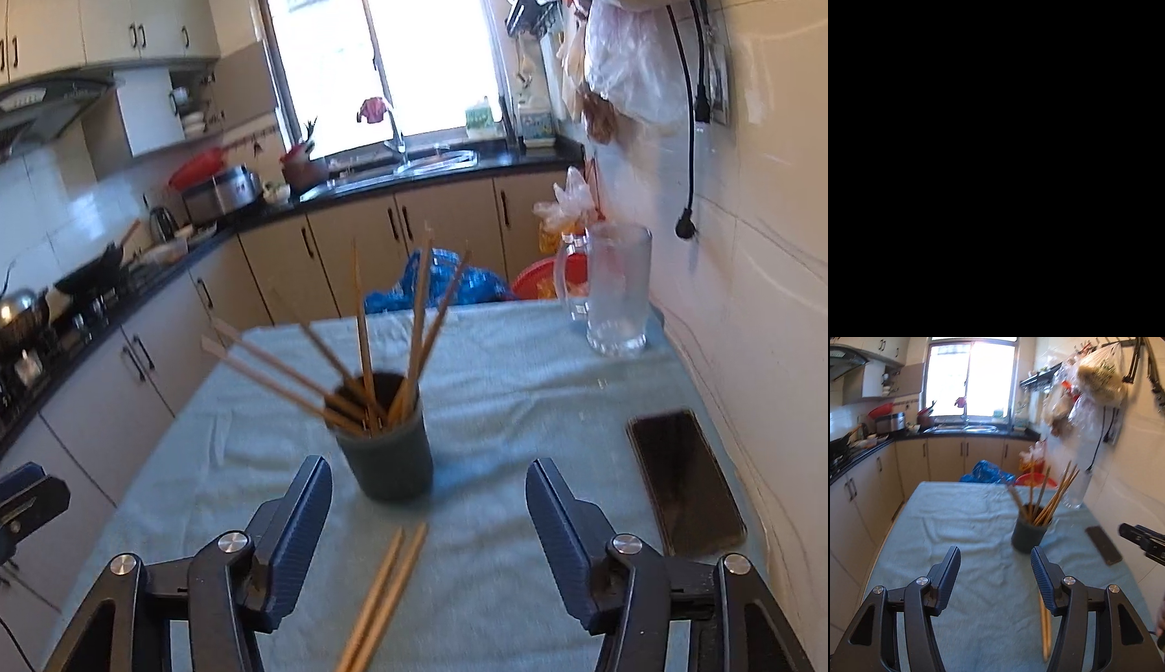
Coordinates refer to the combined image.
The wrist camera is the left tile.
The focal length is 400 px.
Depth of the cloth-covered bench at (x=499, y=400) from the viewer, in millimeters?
430mm from the camera.
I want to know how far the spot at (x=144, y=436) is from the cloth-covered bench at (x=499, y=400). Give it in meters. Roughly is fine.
Just about 1.13m.
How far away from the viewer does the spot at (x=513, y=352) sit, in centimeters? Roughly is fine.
I'd estimate 50cm.
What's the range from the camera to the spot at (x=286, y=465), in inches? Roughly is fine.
Around 16in.
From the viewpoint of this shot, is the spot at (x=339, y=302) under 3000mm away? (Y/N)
Y
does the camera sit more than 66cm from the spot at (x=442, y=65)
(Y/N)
Y
